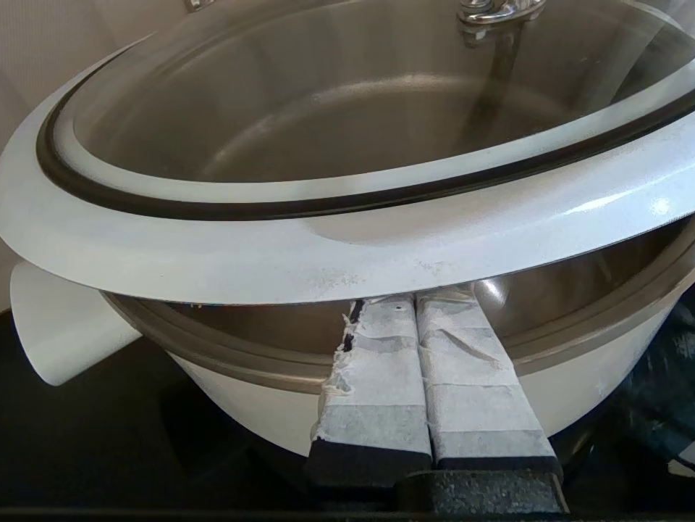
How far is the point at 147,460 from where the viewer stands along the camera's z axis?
262mm

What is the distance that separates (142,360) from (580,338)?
0.877 feet

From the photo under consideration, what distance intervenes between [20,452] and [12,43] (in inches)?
10.39

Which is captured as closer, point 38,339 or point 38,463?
point 38,339

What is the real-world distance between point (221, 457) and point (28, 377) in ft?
0.521

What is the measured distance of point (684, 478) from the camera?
0.700ft

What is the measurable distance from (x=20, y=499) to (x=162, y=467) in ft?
0.262

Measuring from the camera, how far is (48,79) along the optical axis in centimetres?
34.6

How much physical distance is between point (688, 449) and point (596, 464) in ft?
0.147

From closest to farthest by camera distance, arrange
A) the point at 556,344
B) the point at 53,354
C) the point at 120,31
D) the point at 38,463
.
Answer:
the point at 556,344
the point at 53,354
the point at 38,463
the point at 120,31

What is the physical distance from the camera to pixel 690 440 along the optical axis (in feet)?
0.733

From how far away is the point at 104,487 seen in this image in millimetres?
258

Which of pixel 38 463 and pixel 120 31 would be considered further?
pixel 120 31

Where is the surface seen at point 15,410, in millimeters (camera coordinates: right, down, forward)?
(-208, 94, 301)

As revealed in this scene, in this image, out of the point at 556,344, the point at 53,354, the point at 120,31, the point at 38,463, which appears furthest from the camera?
the point at 120,31

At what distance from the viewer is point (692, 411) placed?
232 millimetres

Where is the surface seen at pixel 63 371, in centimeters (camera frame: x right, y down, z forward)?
(-12.6, 4.9, 21.3)

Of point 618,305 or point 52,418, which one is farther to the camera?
point 52,418

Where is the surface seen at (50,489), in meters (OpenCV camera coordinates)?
(-0.164, 0.126, 0.263)

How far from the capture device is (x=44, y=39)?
0.333 meters

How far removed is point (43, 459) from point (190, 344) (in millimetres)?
182

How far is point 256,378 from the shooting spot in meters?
0.162

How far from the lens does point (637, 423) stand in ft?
0.767
